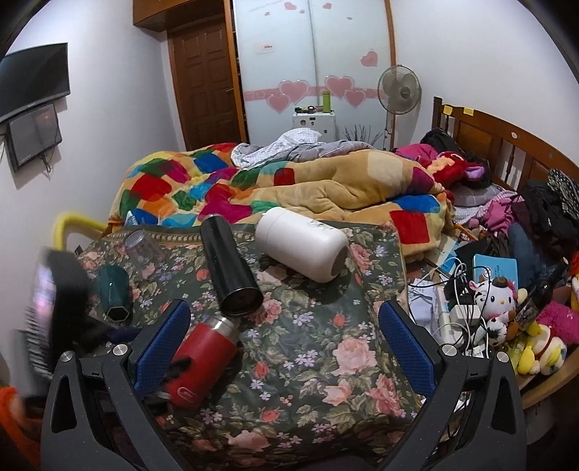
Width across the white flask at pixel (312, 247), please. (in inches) 3.1 in
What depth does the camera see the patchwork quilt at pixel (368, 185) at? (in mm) 640 mm
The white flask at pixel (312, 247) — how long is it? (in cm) 14.5 cm
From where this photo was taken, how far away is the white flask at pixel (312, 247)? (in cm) 30.1 cm
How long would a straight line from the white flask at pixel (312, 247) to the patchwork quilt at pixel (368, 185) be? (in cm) 44.4 cm
